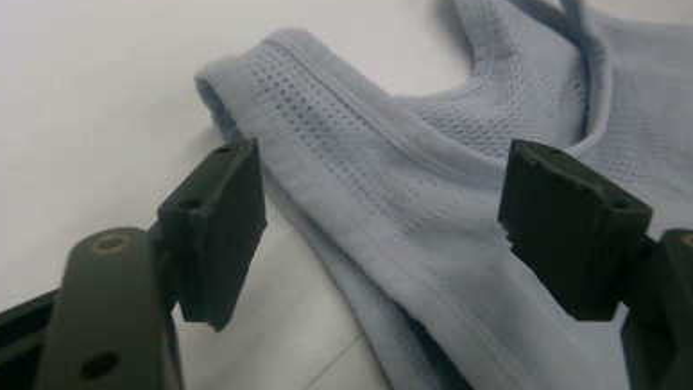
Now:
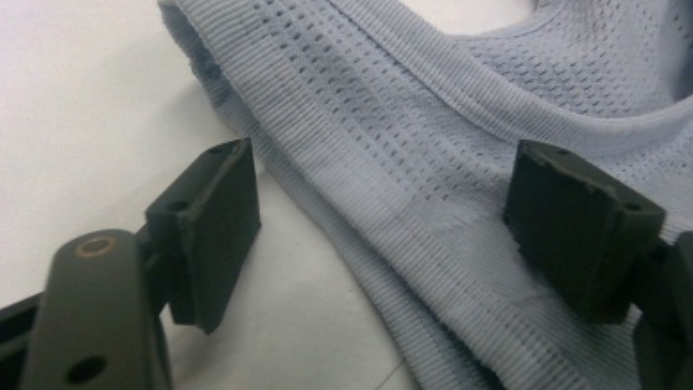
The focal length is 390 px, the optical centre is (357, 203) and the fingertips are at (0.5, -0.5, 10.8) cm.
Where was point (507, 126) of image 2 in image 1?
[438, 162]
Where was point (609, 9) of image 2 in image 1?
[516, 82]
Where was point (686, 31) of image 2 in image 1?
[584, 96]
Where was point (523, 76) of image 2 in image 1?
[455, 128]
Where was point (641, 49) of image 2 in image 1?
[545, 110]
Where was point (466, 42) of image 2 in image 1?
[415, 102]
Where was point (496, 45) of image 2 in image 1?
[436, 105]
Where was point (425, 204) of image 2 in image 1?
[380, 217]
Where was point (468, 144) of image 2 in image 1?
[411, 174]
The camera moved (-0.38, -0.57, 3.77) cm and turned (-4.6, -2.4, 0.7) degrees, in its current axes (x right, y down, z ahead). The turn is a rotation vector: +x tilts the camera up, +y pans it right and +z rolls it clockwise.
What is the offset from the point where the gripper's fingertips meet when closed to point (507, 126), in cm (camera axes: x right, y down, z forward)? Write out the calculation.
Match in image 1: (438, 162)
Lens distortion: small
Corrected for the turn = (438, 162) rotated by (4.6, 2.4, -0.7) degrees = (456, 128)
Shift in x = 456 - 507 = -51 px
Pixels from centre = 456 - 357 = 99 px
Depth = (focal length · move right - pixels from centre · move ahead) / shift = (390 · (-0.38) - 99 · 3.77) / (-51) = (-148.2 - 373.23) / (-51) = -521.43 / (-51) = 10.2 cm
Right of the camera = (x - centre x) · depth / focal length = (507 - 357) · 10.2 / 390 = 3.9 cm
Down from the camera = (y - centre y) · depth / focal length = (126 - 203) · 10.2 / 390 = -2.0 cm
From the fingertips = (right, down, depth) - fingertips = (3.9, -2.0, 10.2) - (0.5, -0.5, 10.8) = (3.4, -1.5, -0.6) cm
Would closing now pinch that exact spot? maybe
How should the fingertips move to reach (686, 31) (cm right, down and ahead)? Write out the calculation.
Match in image 1: (584, 96)
Lens distortion: small
Corrected for the turn = (584, 96) rotated by (4.6, 2.4, -0.7) degrees = (611, 55)
Shift in x = 611 - 686 = -75 px
Pixels from centre = 611 - 357 = 254 px
Depth = (focal length · move right - pixels from centre · move ahead) / shift = (390 · (-0.38) - 254 · 3.77) / (-75) = (-148.2 - 957.58) / (-75) = -1105.78 / (-75) = 14.7 cm
Right of the camera = (x - centre x) · depth / focal length = (686 - 357) · 14.7 / 390 = 12.4 cm
Down from the camera = (y - centre y) · depth / focal length = (31 - 203) · 14.7 / 390 = -6.5 cm
From the fingertips = (right, down, depth) - fingertips = (12.4, -6.5, 14.7) - (0.5, -0.5, 10.8) = (11.9, -6.0, 3.9) cm
Would closing now pinch that exact spot? no
